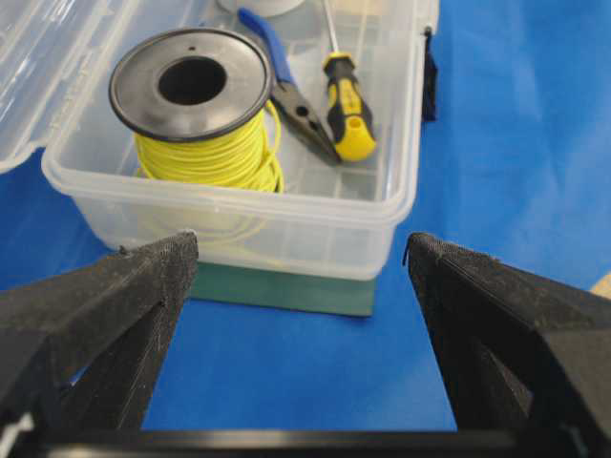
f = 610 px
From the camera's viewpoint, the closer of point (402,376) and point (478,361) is point (478,361).
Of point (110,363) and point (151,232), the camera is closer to point (110,363).
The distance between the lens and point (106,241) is 34.6 centimeters.
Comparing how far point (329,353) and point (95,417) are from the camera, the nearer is point (95,417).
